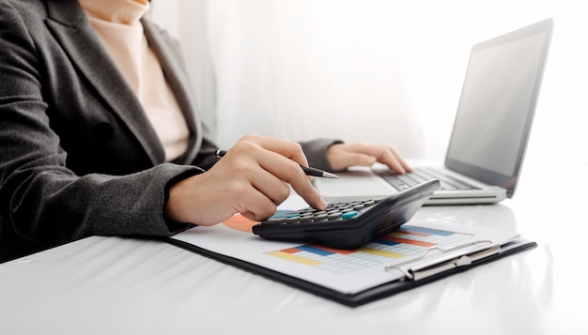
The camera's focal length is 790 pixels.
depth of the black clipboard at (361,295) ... 63.0 cm
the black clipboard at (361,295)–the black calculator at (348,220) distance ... 11.4 cm
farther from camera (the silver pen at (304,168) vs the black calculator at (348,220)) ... the silver pen
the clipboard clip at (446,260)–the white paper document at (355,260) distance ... 8.0 cm
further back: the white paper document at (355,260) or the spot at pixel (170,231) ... the spot at pixel (170,231)
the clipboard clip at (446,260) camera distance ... 68.8 cm
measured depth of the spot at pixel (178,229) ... 84.3 cm
